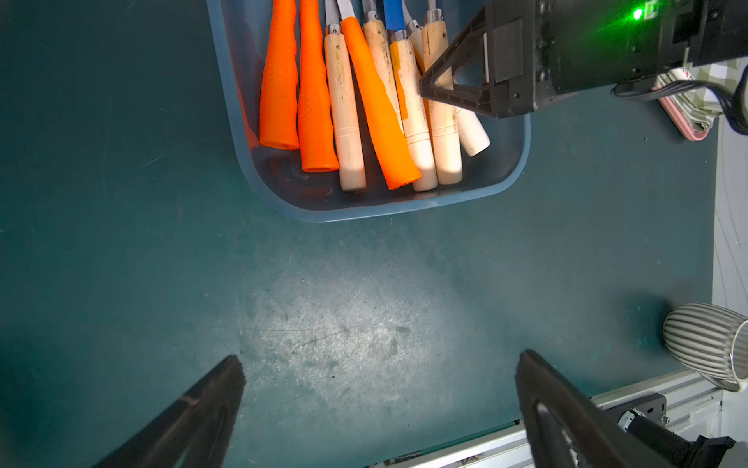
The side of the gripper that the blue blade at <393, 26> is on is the right.
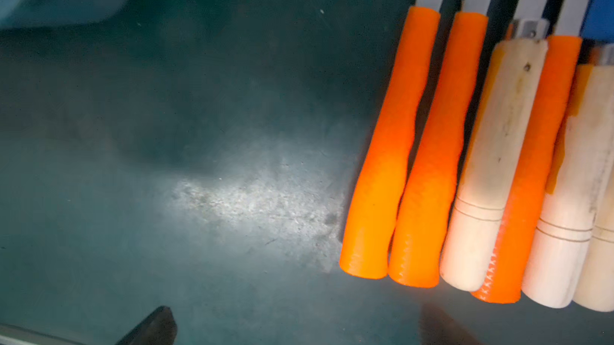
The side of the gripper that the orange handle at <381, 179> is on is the right.
